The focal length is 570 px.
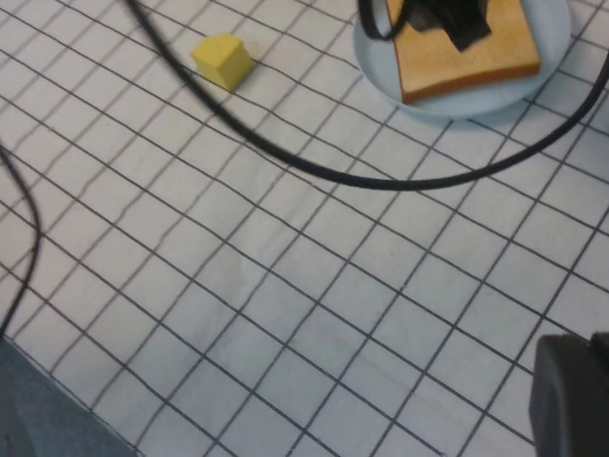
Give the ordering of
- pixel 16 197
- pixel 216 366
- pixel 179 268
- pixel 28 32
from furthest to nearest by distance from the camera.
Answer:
pixel 28 32, pixel 16 197, pixel 179 268, pixel 216 366

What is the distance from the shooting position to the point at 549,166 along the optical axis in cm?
44.7

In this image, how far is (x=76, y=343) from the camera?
18.71 inches

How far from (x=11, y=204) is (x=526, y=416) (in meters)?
0.474

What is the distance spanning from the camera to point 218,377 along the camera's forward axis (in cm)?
43.6

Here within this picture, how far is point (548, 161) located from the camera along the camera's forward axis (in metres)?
0.449

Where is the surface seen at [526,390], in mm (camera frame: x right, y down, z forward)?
(151, 111, 382)

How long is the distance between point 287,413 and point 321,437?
0.099ft

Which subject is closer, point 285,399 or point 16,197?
point 285,399

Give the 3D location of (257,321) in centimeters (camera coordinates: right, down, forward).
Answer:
(-3.6, 7.2, 44.8)

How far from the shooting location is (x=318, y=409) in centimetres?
40.9

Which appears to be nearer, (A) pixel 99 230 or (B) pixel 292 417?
(B) pixel 292 417

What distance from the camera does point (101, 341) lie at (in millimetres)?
471

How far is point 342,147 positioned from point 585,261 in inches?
8.54

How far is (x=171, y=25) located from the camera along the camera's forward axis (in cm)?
61.0

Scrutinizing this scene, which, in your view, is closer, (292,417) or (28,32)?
(292,417)

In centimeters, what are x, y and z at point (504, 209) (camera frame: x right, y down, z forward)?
(15.6, -1.5, 44.1)

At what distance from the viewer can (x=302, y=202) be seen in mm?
484

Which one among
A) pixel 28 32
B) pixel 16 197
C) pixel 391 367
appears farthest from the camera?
pixel 28 32

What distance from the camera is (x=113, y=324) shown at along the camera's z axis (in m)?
0.475

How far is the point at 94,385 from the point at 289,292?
165mm

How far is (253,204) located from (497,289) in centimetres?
21.2

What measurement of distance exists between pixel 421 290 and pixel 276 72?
10.13 inches
